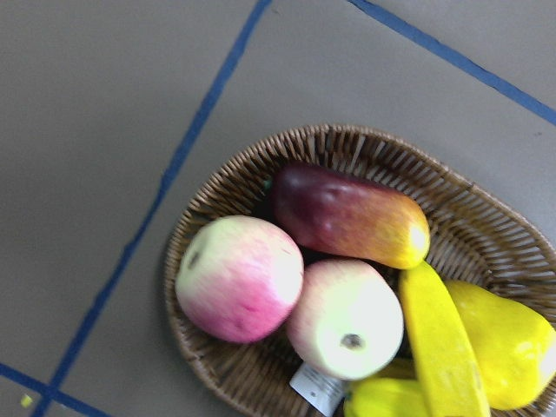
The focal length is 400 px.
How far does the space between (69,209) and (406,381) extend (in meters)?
0.28

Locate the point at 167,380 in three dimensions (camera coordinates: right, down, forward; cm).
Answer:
(-9.4, 14.6, 33.6)

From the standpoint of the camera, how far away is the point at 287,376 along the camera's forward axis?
0.32 m

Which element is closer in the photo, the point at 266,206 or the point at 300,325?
the point at 300,325

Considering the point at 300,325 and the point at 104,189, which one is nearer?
the point at 300,325

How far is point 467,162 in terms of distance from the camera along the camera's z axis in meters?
0.32

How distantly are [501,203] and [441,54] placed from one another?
12.5 centimetres

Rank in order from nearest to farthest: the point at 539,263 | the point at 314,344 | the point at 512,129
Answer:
the point at 314,344 → the point at 539,263 → the point at 512,129

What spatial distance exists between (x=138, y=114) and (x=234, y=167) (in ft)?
0.32

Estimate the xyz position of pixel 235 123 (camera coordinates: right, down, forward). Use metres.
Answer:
(-0.034, -0.066, 0.316)

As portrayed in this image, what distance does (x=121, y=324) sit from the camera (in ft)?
1.09

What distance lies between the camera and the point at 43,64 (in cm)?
30.8

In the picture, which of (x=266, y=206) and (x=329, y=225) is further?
(x=266, y=206)

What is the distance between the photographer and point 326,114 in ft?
1.04

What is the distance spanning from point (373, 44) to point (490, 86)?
0.326ft

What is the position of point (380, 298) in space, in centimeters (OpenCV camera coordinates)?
(6.7, 6.0, 26.3)

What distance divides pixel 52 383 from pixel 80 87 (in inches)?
9.62

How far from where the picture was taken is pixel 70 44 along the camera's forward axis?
0.31 m

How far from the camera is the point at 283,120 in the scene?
1.039 feet

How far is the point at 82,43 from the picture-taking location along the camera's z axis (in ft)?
1.01

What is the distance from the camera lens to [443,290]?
0.27 meters

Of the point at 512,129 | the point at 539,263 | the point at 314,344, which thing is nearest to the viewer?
the point at 314,344

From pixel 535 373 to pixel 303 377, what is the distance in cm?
16.2
